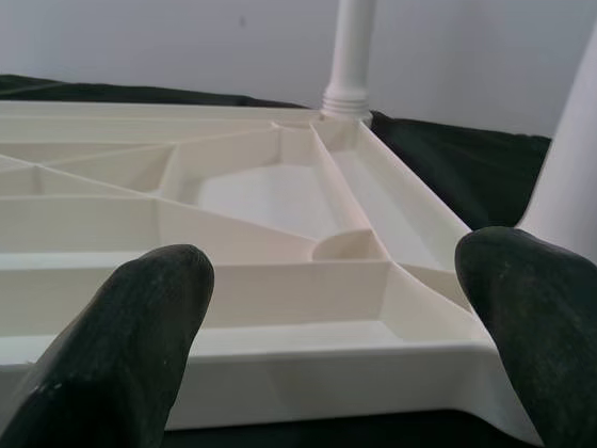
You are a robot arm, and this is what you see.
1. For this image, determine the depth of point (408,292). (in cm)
18.1 centimetres or so.
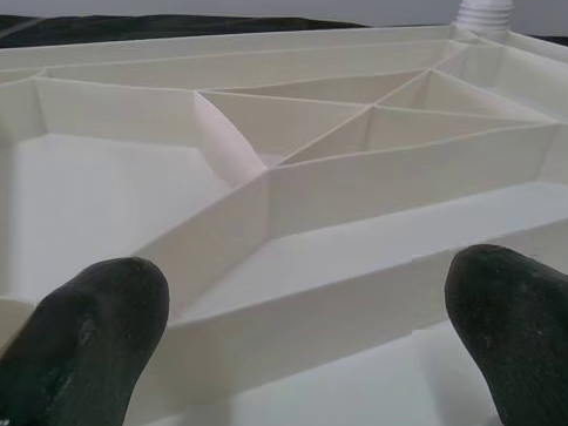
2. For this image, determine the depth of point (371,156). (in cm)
20.3 centimetres or so.
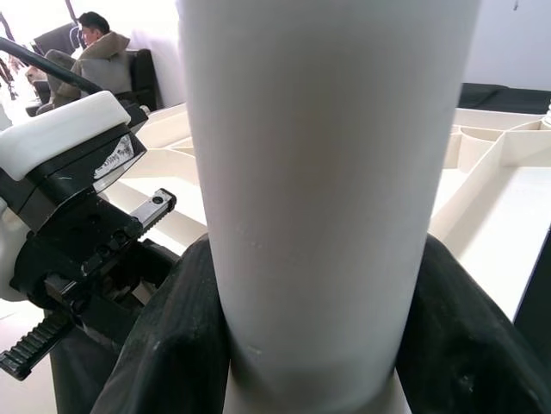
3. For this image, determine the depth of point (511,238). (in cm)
23.3 centimetres or so.
